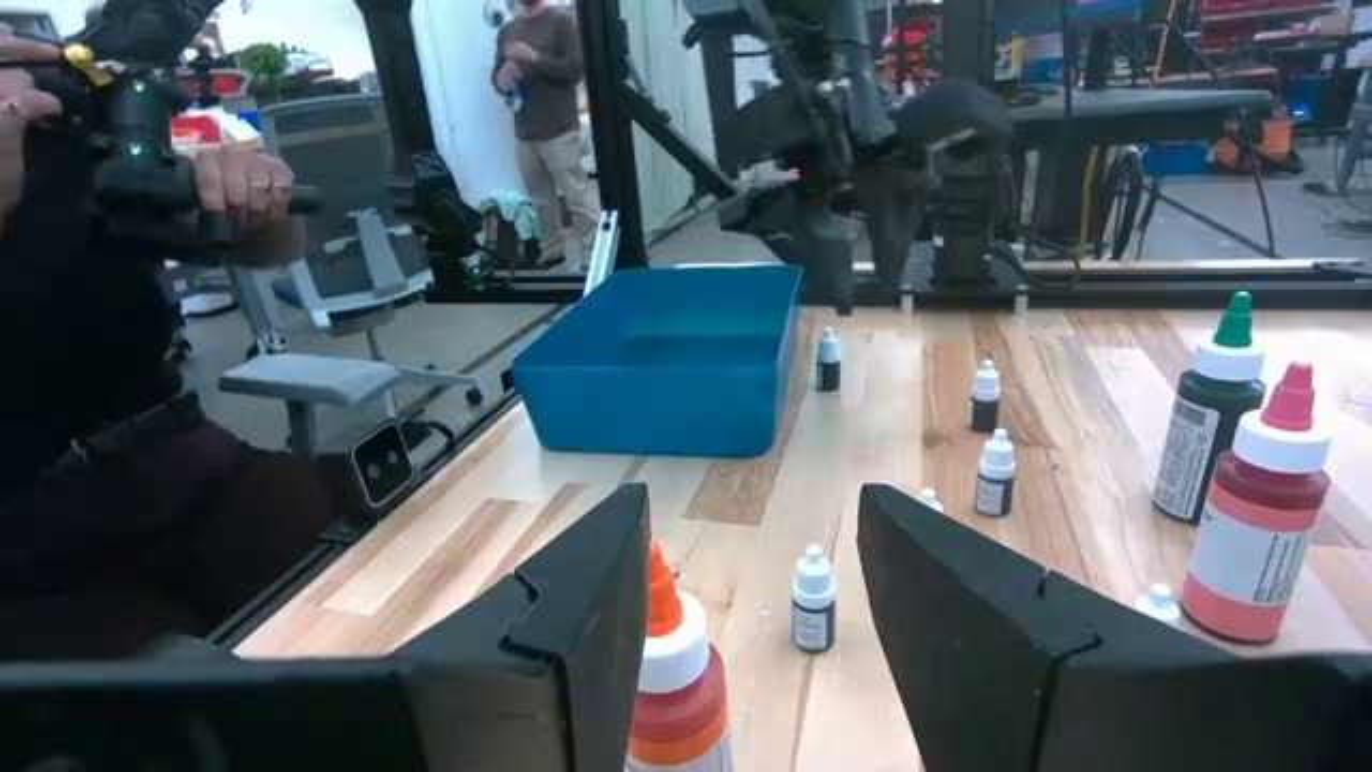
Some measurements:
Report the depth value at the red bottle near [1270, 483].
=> about 264 millimeters
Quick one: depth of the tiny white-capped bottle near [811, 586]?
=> about 300 millimeters
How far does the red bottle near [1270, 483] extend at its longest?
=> about 117 millimeters
